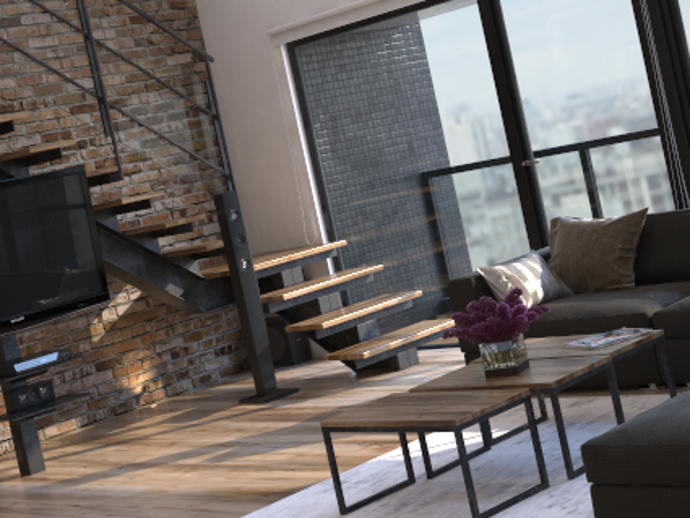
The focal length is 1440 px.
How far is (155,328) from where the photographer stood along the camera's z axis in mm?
9066

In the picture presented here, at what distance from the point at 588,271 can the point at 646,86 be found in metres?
1.15

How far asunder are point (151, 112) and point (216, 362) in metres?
2.08

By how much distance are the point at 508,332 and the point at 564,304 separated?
1451 millimetres

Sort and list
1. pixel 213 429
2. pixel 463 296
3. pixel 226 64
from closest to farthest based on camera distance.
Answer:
1. pixel 463 296
2. pixel 213 429
3. pixel 226 64

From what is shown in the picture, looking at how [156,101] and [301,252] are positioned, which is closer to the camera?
[156,101]

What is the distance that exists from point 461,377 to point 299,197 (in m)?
3.88

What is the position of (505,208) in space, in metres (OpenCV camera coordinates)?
(0.91, -0.29, 8.30)

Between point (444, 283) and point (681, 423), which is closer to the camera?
point (681, 423)

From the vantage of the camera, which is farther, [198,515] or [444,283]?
[444,283]

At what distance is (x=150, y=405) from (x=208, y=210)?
1.38 metres

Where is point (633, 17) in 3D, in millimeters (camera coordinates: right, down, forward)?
(1483, -1249, 7520)

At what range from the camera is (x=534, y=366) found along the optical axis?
5499 millimetres

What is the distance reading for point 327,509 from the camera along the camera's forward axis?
542 cm

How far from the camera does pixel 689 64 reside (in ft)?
24.2

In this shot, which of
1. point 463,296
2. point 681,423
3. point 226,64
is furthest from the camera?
point 226,64

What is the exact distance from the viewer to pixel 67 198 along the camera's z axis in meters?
7.52

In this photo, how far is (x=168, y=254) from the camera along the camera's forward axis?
8505mm

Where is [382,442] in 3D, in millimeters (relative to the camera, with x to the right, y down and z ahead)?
(160, 809, 6439)

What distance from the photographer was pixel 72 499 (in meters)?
6.57

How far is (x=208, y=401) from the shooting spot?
859cm

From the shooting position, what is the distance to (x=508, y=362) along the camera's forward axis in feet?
17.7

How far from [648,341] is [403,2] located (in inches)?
133
